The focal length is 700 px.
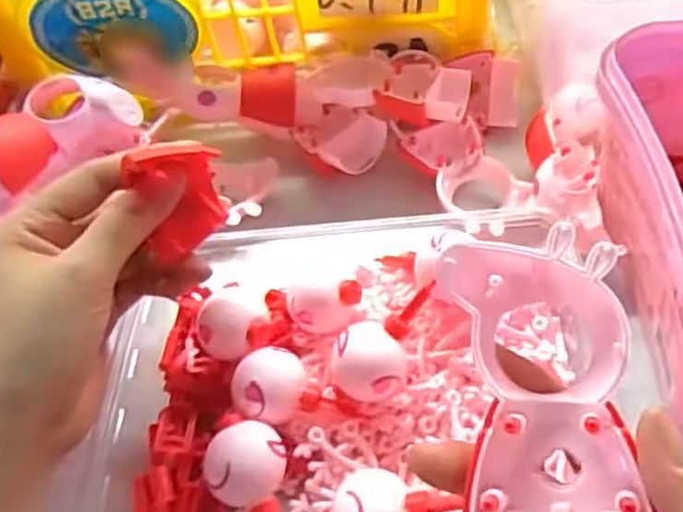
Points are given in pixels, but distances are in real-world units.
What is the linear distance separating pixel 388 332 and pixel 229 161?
22.1cm

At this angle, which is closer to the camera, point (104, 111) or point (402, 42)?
point (104, 111)

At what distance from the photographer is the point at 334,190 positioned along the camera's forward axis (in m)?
0.454

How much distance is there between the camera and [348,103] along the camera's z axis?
44.6 cm

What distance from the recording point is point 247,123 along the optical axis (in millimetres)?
462

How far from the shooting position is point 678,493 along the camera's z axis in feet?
0.608

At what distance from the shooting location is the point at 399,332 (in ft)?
1.039

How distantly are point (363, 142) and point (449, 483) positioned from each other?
0.880 ft

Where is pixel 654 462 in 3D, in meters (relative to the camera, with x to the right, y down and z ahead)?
(0.085, 0.055, 0.190)

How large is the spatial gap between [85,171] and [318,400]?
0.143m

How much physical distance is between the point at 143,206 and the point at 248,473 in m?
0.119

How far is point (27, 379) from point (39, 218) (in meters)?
0.067

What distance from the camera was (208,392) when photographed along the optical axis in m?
0.351

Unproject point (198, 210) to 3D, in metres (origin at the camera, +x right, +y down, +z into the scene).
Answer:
(-0.062, -0.021, 0.313)

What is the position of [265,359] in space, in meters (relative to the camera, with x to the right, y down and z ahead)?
(-0.034, 0.046, 0.330)

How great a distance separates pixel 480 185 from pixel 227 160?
0.178 meters

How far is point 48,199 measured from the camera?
0.970 ft

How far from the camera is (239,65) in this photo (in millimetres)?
477

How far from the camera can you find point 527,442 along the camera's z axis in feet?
0.732
